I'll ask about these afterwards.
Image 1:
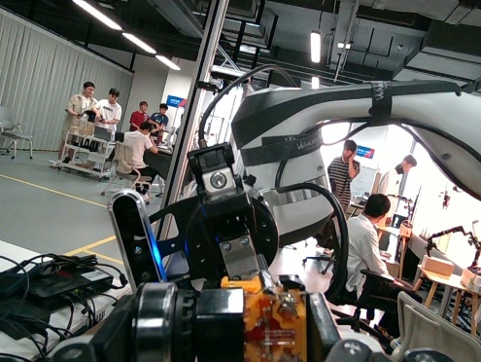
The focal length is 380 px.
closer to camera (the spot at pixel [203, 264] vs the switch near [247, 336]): switch near [247, 336]
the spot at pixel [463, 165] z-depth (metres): 0.392
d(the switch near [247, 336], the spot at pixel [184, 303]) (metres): 0.027
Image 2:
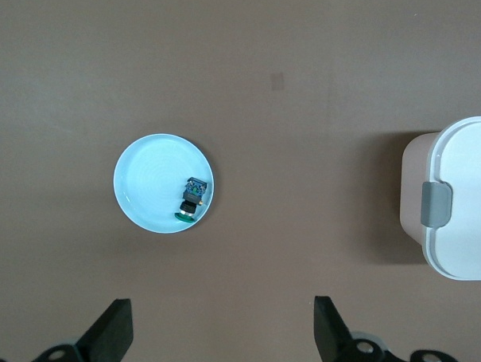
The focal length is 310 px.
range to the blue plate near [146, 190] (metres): 0.585
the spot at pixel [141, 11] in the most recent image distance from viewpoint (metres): 0.538
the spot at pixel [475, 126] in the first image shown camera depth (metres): 0.377
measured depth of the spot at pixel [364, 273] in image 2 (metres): 0.603
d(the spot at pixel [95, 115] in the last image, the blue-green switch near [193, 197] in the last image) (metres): 0.236
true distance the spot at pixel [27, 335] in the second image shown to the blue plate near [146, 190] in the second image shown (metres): 0.407
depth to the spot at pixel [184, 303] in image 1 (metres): 0.146
